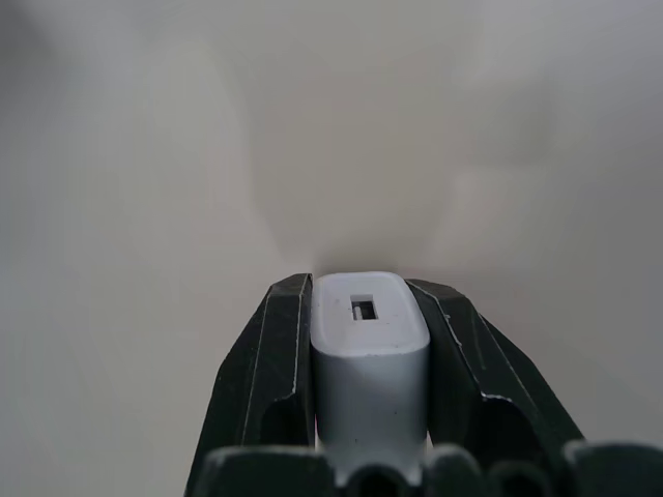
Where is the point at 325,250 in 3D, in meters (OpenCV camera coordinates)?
(0.000, 0.001, 0.115)

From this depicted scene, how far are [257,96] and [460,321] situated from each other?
0.076 metres

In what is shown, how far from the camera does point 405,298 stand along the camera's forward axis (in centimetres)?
8.5

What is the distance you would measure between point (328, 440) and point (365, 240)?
5.6cm

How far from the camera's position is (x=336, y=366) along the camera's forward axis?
70 mm

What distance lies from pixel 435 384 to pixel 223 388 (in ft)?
0.120

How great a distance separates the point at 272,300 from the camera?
3.01 inches

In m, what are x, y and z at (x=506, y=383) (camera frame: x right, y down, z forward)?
(0.027, 0.020, 0.061)

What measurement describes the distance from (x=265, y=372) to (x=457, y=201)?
2.87 inches

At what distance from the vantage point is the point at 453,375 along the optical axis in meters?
0.065

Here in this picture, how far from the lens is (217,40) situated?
0.343 ft

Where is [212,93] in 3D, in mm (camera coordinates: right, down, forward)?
(-30, -41, 107)

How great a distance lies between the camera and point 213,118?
0.356ft

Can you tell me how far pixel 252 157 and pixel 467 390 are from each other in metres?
0.079

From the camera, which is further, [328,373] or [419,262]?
[419,262]

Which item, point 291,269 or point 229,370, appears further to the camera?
point 291,269

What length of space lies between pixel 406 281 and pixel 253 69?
6.7 cm

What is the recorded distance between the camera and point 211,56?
0.346ft

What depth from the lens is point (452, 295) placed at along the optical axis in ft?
0.260

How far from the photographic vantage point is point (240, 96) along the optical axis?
4.23 inches

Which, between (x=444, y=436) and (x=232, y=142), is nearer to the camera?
(x=444, y=436)
